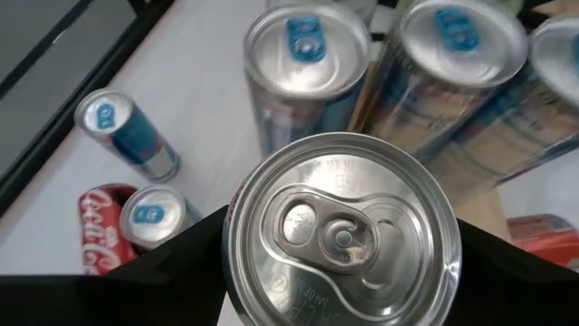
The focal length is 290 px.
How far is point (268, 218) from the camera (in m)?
0.070
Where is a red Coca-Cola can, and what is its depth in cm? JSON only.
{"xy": [107, 250], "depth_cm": 28.9}
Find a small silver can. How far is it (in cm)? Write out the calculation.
Position in the image: (157, 214)
Edge pixels: (123, 234), (183, 196)
Apparent size = √((183 − 123)² + (234 − 196)²) = 71 px
Physical size ≈ 5.4 cm
Distance from the camera = focal length × physical size / apparent size = 290 × 5.4 / 71 = 22.1 cm
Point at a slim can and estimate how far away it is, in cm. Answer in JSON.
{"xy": [111, 119], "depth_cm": 27.1}
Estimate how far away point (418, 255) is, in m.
0.068
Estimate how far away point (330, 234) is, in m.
0.069
